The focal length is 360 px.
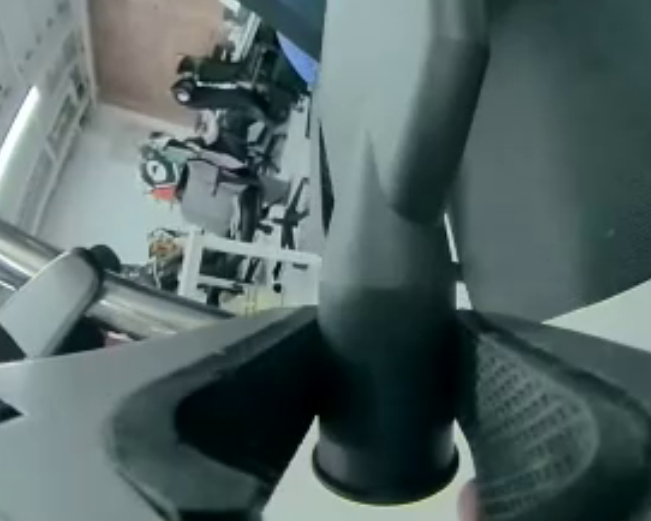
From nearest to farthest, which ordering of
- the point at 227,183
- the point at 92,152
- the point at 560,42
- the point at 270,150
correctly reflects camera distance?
the point at 560,42
the point at 227,183
the point at 270,150
the point at 92,152

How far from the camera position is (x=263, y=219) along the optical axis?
2.612 m

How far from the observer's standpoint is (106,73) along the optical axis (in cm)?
438.5

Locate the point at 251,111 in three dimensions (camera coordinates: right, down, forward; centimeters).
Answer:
(-57.9, -105.9, 253.0)

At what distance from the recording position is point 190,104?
251.8 centimetres

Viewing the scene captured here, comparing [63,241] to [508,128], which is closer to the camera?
[508,128]

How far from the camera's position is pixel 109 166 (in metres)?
5.115

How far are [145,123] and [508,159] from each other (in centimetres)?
617.2

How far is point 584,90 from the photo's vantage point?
0.310 metres

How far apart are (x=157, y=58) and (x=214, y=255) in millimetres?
2791

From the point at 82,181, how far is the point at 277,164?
3158mm

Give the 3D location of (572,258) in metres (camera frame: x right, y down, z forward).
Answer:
(0.263, 0.012, 0.347)

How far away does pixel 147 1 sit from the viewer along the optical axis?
3.127 meters

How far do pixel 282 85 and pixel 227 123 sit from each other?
62.61 inches

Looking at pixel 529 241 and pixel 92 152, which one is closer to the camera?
pixel 529 241

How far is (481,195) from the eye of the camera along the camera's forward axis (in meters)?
0.468

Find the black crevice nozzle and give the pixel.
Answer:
(392, 114)

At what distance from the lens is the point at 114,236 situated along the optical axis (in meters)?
5.081
